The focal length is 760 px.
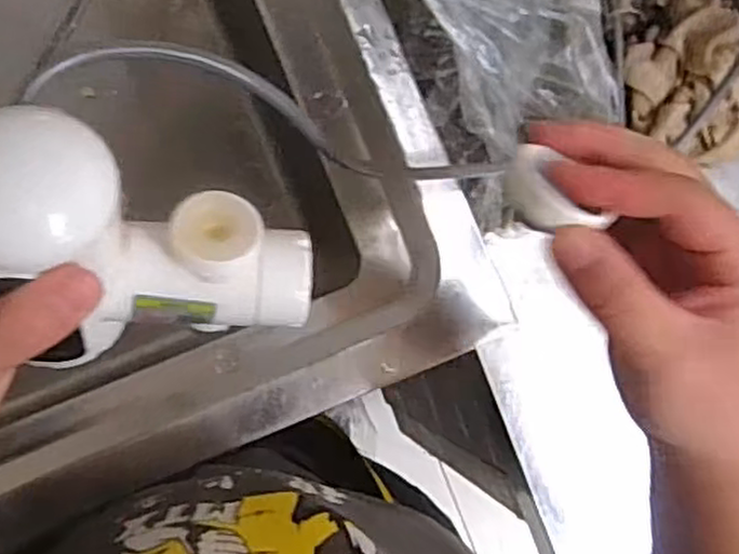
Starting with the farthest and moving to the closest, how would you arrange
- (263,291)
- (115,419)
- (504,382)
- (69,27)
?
(69,27), (504,382), (115,419), (263,291)

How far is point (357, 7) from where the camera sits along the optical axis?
0.477 meters

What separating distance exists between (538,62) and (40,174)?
34.4 cm

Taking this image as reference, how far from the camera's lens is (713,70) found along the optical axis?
1.860ft

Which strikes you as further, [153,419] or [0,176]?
[153,419]

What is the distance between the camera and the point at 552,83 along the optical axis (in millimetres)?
502

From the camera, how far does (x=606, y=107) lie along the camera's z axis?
0.538 meters

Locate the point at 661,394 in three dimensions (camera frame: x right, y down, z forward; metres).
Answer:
(0.105, 0.042, 0.289)

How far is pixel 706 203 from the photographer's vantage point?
0.934 feet

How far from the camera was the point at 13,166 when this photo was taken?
25.7cm

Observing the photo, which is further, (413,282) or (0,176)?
(413,282)

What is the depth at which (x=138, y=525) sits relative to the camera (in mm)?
338

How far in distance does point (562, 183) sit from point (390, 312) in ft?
0.669

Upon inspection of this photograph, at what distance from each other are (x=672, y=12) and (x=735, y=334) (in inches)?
15.01

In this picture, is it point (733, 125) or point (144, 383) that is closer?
point (144, 383)

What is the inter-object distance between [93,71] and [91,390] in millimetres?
308

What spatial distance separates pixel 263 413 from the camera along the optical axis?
46.2 centimetres

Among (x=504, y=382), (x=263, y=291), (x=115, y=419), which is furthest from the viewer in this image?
(x=504, y=382)

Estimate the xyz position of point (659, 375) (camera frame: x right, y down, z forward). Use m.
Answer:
(0.103, 0.035, 0.286)

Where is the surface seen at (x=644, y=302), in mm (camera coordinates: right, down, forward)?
(96, 9, 281)

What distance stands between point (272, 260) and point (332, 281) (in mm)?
160

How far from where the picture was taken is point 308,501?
35.5 cm

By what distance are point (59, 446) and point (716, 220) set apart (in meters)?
0.372
